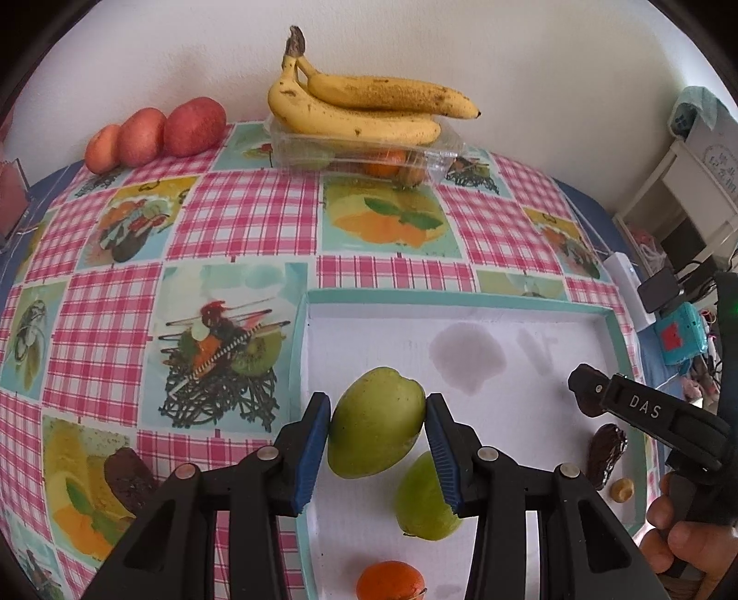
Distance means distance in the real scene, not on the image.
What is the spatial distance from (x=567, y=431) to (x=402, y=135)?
281mm

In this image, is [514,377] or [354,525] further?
[514,377]

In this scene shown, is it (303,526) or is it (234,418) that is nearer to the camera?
(303,526)

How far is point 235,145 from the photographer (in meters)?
0.251

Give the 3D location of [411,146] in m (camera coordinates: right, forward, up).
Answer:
(0.031, 0.198, 0.147)

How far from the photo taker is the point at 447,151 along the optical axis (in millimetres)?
201

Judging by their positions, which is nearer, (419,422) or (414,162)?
(419,422)

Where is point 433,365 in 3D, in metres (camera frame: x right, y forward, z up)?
(0.038, 0.177, -0.026)

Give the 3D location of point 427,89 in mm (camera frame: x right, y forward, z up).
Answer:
(51, 197, 224)

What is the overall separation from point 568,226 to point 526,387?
0.276 meters

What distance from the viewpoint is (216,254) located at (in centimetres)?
17.8

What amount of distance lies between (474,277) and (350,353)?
11.7cm

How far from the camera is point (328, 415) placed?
0.110m

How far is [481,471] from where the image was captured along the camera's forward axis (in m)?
0.069

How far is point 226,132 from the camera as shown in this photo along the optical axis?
26.2cm

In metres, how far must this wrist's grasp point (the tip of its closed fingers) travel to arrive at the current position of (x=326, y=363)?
0.045

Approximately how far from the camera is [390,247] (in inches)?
8.18

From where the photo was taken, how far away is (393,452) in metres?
0.104

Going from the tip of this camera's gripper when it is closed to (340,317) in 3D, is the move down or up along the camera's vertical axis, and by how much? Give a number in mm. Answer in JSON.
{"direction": "up", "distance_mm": 39}

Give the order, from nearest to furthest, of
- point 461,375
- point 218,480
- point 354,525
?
point 218,480 < point 354,525 < point 461,375

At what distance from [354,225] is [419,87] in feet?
0.520

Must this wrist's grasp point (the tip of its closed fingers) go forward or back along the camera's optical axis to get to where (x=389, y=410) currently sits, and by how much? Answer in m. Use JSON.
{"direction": "back", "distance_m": 0.030}

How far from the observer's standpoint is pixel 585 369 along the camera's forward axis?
0.546ft

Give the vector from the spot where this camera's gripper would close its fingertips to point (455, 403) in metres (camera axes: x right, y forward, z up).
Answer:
(0.051, 0.038, -0.015)

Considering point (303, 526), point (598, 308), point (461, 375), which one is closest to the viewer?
point (303, 526)

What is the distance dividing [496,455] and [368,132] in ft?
0.770

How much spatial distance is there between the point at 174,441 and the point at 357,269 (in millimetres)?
165
